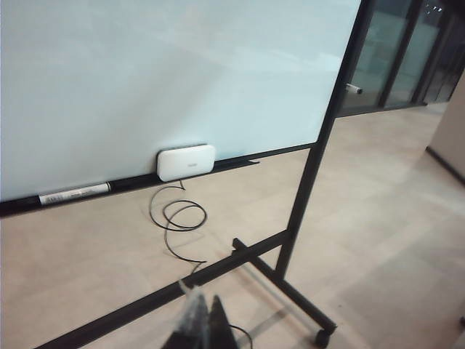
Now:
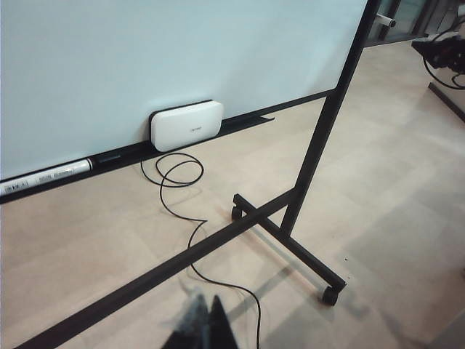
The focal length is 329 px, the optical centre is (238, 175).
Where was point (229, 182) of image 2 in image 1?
[230, 228]
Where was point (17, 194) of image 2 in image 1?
[54, 204]
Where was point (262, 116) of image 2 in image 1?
[250, 160]
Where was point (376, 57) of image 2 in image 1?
[376, 122]
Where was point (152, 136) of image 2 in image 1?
[158, 169]
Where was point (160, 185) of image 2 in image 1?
[166, 228]
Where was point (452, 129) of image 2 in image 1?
[449, 188]
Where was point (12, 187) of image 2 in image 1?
[51, 199]
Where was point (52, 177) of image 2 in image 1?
[80, 194]
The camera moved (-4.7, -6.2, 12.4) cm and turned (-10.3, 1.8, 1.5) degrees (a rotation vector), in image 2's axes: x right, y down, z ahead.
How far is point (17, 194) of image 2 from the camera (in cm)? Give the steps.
Match in image 1: (54, 204)
Lens distortion: small
With the camera's turn undone = (54, 204) rotated by (10.3, -1.8, -1.5) degrees = (40, 150)
Disparity in y = 150 - 194 = -44 px
Pixels from centre = 150 - 175 = -25 px
Depth = (focal length * move down - pixels from centre * move ahead) / disparity = (329 * (-6.2) - (-25) * 12.4) / (-44) = (-2039.8 - (-310)) / (-44) = -1729.8 / (-44) = 39.3 cm
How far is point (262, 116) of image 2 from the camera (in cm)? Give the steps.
Match in image 1: (250, 160)
Lens distortion: small
With the camera's turn undone = (250, 160) rotated by (10.3, -1.8, -1.5) degrees = (239, 99)
Disparity in x = 239 - 262 = -23 px
Pixels from centre = 239 - 238 = 1 px
Depth = (focal length * move right - pixels from centre * move ahead) / disparity = (329 * (-4.7) - 1 * 12.4) / (-23) = (-1546.3 - 12.4) / (-23) = -1558.7 / (-23) = 67.8 cm
